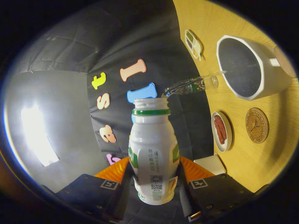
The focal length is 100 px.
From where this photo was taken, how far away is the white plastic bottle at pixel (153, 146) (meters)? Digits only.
0.085

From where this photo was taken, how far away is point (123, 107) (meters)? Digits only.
0.876

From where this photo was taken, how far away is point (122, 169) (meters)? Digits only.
0.091

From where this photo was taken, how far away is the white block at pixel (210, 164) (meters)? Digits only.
0.346

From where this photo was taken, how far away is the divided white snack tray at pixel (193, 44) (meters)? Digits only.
0.355

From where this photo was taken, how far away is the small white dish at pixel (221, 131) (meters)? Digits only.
0.313

